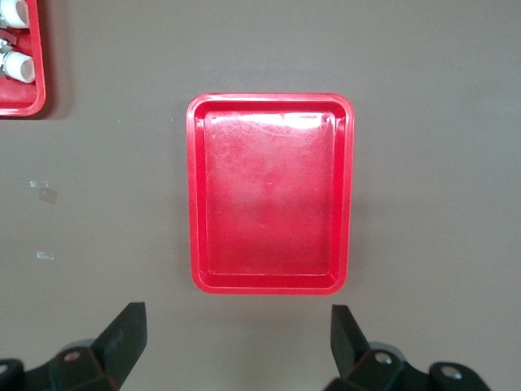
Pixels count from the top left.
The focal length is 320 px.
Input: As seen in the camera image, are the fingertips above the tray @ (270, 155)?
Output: No.
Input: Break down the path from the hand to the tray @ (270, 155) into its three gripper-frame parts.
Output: Right 2.8cm, then up 8.6cm, then forward 37.9cm.
